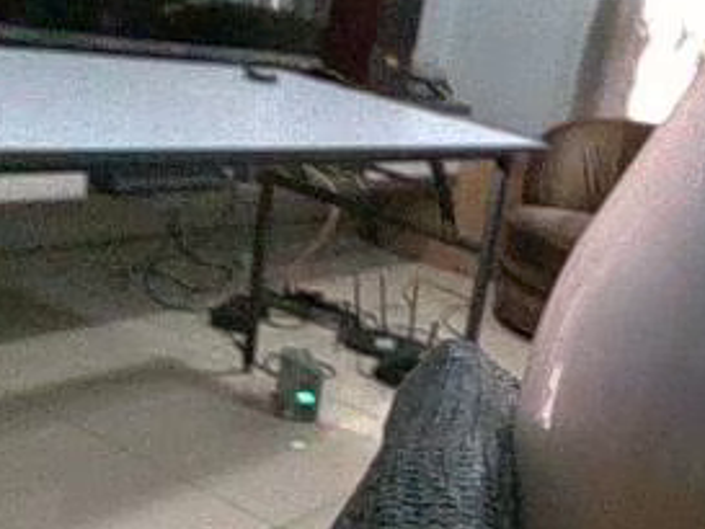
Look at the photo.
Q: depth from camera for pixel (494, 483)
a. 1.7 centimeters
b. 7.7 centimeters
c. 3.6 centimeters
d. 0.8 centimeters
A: b
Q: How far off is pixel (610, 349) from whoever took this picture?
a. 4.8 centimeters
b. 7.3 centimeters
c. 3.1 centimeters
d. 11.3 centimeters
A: b
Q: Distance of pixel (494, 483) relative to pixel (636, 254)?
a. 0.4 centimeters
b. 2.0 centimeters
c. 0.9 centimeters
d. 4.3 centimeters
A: b
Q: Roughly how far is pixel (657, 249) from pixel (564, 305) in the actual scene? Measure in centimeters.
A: 1.1 centimeters
